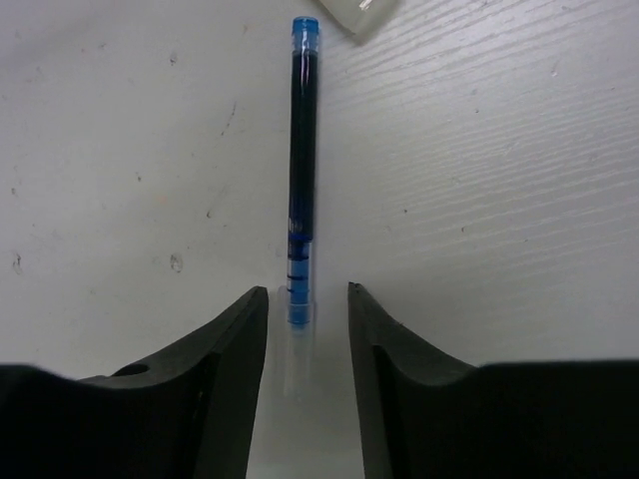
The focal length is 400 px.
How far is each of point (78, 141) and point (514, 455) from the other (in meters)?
0.198

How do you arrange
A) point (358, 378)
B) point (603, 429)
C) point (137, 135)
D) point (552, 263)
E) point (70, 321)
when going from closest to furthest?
1. point (603, 429)
2. point (358, 378)
3. point (552, 263)
4. point (137, 135)
5. point (70, 321)

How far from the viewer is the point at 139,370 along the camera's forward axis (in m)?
0.072

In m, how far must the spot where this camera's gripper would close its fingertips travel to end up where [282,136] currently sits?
0.060

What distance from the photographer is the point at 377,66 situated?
0.450 feet

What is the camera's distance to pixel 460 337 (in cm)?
14.4

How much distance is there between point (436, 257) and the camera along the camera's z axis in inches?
5.58

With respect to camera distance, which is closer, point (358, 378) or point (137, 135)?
point (358, 378)

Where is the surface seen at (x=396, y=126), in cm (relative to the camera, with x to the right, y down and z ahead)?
(2.6, -4.1, 13.8)

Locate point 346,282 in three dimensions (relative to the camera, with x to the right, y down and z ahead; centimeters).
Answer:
(1.0, 1.6, 15.2)

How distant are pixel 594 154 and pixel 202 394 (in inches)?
5.26

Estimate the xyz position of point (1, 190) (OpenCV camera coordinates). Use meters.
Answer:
(-0.154, -0.025, 0.188)

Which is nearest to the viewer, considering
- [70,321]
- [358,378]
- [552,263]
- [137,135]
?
[358,378]

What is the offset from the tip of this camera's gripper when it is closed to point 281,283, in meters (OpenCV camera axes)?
(-0.011, -0.003, 0.009)

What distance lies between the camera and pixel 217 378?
0.255ft

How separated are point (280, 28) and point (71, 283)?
14.9cm

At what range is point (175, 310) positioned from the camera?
0.568 feet

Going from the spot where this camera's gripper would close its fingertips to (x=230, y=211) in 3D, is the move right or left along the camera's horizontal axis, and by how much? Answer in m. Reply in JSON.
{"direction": "left", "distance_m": 0.032}

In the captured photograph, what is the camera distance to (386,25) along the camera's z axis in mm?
134

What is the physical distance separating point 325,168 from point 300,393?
93 millimetres

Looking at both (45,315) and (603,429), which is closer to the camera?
(603,429)

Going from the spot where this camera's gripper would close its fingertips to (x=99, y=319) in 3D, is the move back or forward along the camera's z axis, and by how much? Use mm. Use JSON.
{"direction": "forward", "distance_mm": 35}

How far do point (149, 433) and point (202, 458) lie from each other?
0.020 m

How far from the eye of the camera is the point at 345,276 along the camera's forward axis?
15.1 centimetres

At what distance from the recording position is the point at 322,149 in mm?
146

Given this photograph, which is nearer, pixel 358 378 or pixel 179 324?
pixel 358 378

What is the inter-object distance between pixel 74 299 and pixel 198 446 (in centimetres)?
15.4
